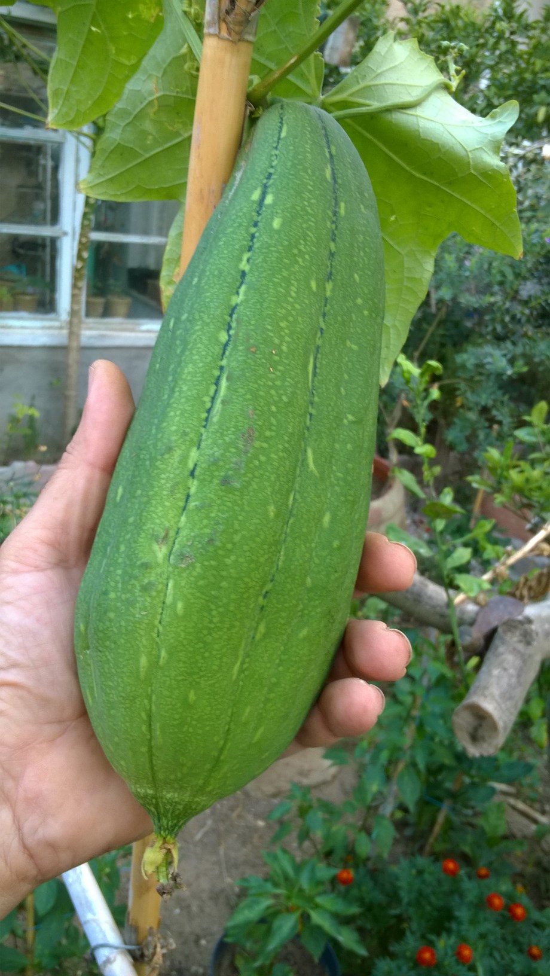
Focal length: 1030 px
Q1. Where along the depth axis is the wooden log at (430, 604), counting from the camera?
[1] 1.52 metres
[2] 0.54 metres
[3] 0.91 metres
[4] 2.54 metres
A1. [3]

